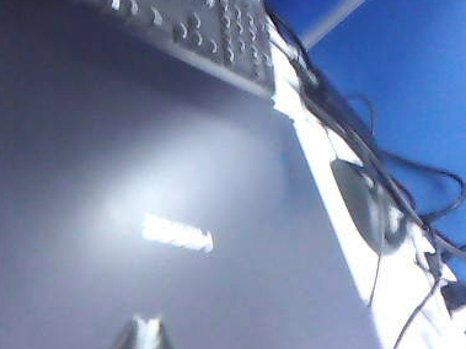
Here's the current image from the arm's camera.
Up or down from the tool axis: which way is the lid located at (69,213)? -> down
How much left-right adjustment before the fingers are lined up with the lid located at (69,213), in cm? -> left 5.7 centimetres
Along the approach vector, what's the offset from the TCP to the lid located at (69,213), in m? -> 0.150 metres
